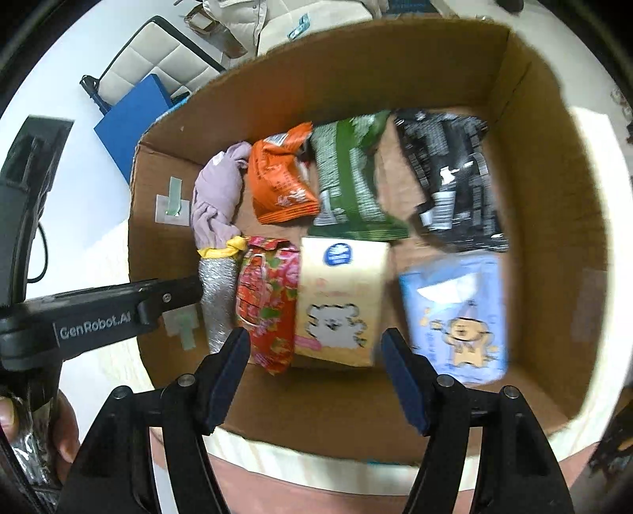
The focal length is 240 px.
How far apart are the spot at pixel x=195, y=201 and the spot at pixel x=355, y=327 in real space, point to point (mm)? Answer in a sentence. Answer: That's roughly 182 millimetres.
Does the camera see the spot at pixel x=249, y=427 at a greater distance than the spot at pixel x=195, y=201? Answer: no
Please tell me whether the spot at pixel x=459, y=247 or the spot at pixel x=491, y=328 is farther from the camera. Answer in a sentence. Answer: The farther one is the spot at pixel x=459, y=247.
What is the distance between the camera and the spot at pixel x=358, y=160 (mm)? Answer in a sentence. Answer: It's 145 millimetres away.
